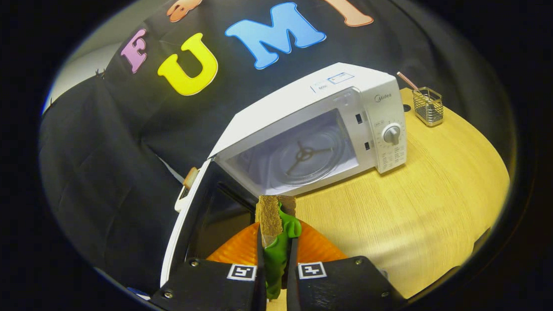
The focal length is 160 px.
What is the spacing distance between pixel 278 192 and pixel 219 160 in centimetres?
17.5

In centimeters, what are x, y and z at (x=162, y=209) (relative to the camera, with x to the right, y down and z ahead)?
(-67.5, 36.5, 73.8)

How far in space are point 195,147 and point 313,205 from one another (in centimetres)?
74.1

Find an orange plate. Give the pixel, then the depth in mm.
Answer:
(322, 249), 86 mm

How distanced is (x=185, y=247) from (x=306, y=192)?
1.065 feet

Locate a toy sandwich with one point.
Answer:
(272,221)

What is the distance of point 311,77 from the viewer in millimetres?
395

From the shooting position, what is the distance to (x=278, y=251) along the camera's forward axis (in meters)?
0.09

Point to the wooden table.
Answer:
[431, 206]

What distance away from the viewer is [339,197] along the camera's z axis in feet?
1.14

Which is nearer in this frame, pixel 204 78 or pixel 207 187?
pixel 207 187

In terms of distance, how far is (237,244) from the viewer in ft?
0.31

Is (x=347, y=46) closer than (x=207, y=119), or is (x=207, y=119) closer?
(x=347, y=46)

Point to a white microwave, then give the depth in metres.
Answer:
(332, 102), 0.245 metres

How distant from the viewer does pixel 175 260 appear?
5.08 inches

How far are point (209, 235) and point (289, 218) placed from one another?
0.17m

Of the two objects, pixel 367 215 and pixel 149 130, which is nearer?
pixel 367 215

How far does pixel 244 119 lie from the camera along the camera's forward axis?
0.39 metres

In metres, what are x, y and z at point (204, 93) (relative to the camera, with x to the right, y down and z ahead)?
(-0.330, -0.329, 0.650)

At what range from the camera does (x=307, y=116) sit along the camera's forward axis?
262 millimetres

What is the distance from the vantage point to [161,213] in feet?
2.37

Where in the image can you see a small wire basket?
[428, 105]

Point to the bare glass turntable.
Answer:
(308,156)
